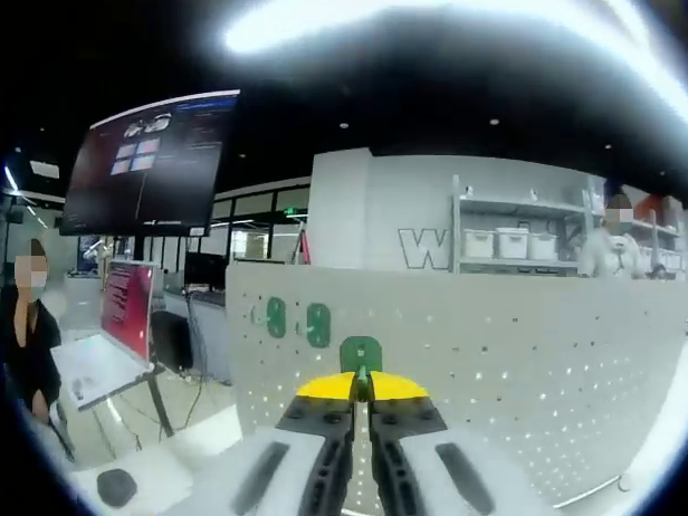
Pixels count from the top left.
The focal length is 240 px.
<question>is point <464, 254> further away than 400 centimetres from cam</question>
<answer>No</answer>
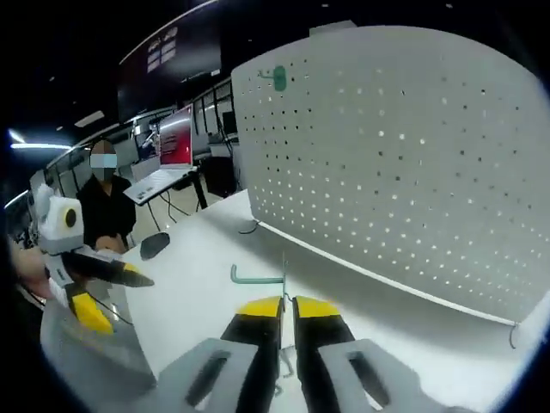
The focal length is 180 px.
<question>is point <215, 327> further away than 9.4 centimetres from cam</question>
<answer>Yes</answer>
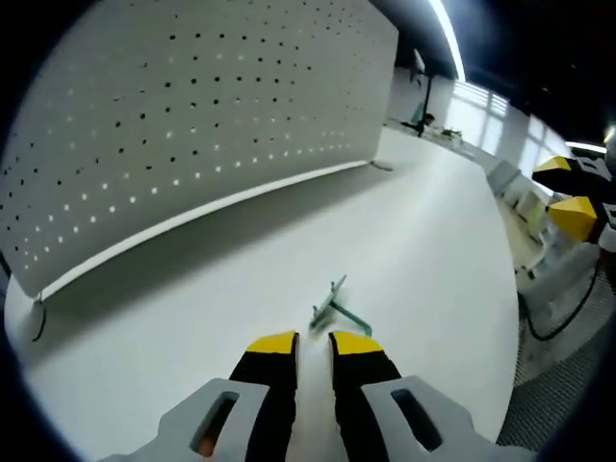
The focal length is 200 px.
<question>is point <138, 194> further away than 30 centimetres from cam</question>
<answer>No</answer>
